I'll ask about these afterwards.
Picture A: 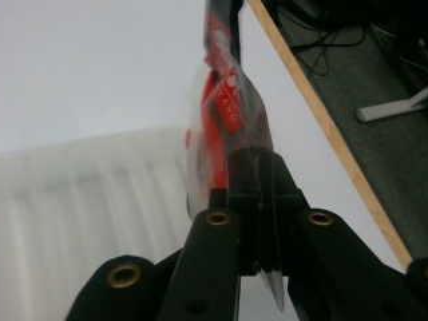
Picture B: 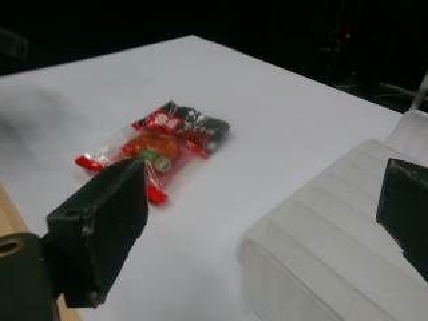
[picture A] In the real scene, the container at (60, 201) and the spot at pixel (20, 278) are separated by 0.07 meters, point to point.
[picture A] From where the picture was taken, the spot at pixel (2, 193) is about 0.25 meters away.
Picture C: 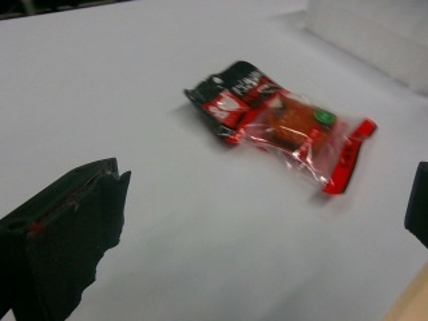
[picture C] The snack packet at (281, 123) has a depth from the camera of 0.24 meters.
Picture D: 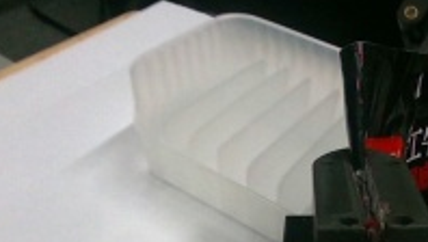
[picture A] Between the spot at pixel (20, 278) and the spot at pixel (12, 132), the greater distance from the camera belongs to the spot at pixel (12, 132).
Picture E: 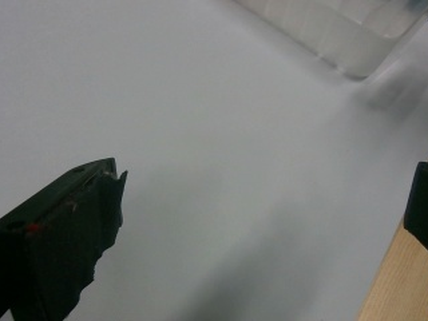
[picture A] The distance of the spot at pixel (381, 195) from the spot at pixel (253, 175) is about 1.35 meters.
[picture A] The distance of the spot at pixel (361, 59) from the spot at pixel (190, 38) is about 1.51 meters.
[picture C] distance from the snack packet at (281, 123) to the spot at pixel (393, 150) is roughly 0.11 meters
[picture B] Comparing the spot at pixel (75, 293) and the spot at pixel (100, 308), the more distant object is the spot at pixel (100, 308).
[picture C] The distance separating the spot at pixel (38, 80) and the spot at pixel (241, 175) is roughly 0.23 meters.
